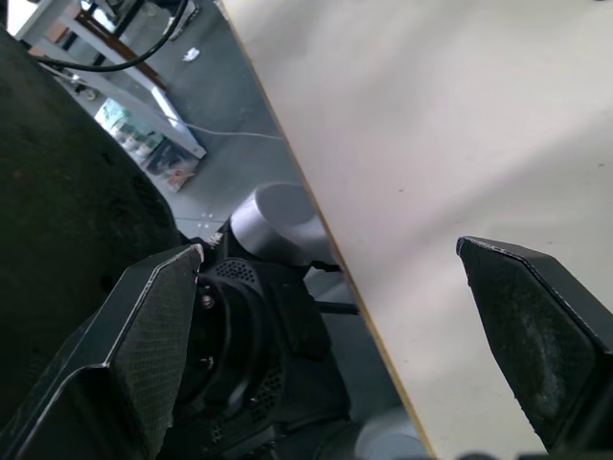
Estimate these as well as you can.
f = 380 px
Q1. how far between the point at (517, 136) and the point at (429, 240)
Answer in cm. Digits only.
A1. 4.9

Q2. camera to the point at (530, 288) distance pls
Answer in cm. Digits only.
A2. 7.2

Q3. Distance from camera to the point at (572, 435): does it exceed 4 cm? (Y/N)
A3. Y.

